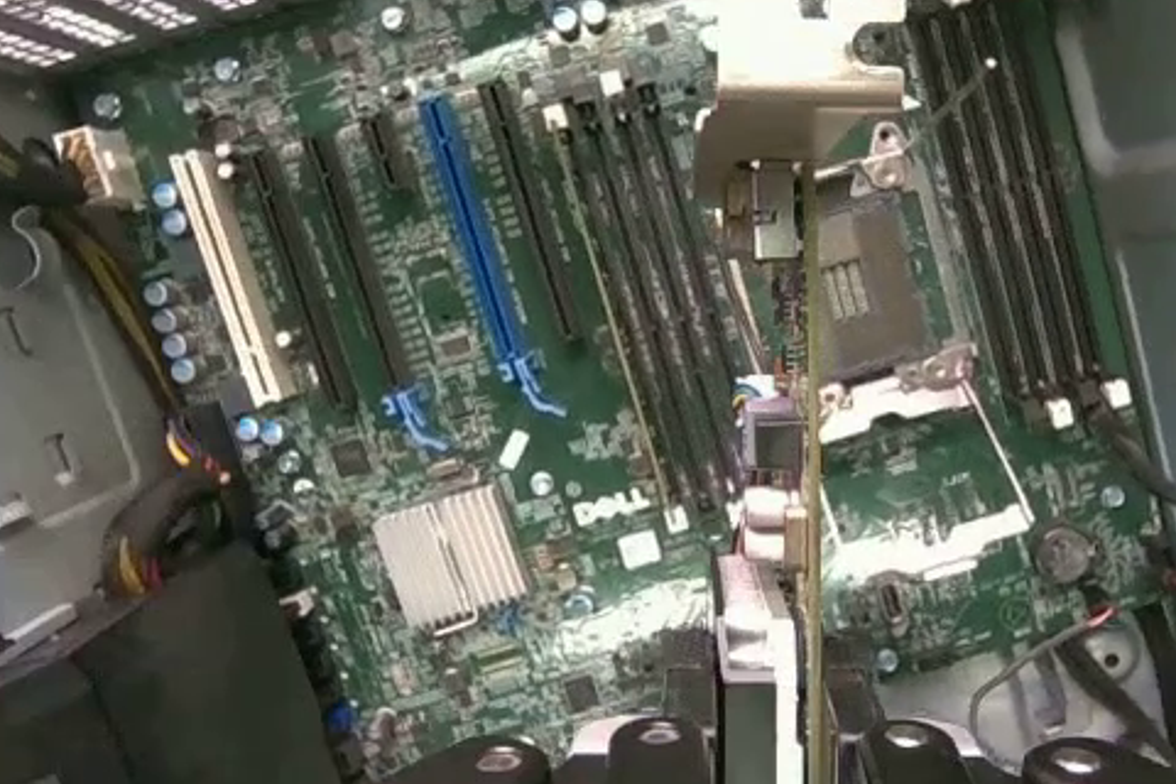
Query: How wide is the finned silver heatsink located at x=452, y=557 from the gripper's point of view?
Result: Probably around 4.4 centimetres.
